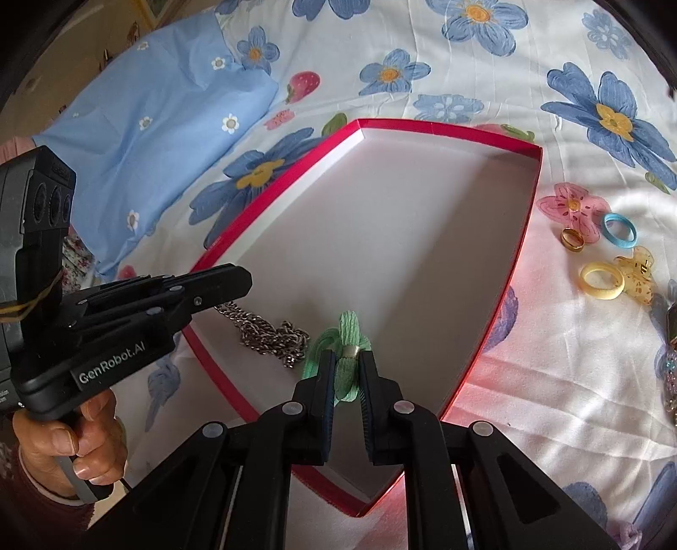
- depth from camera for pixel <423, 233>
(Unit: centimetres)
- approx. 17.1 cm
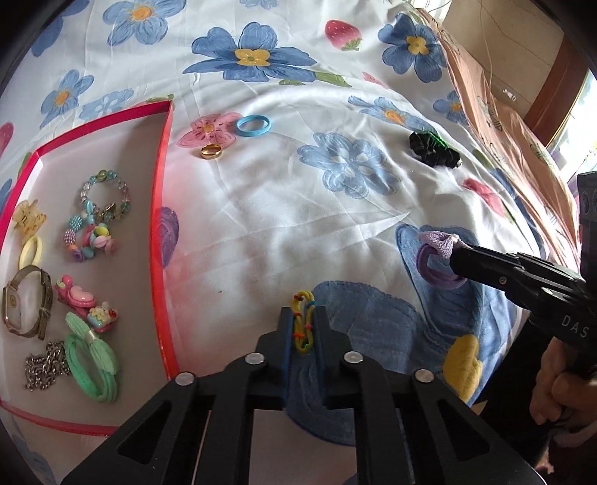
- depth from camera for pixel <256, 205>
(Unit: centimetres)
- approx. 17.5 cm
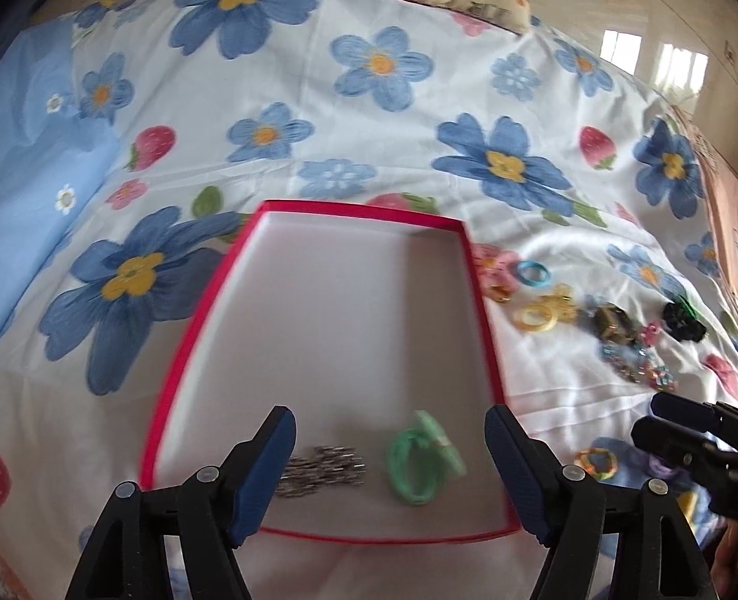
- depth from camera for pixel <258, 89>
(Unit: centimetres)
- approx. 43.3 cm
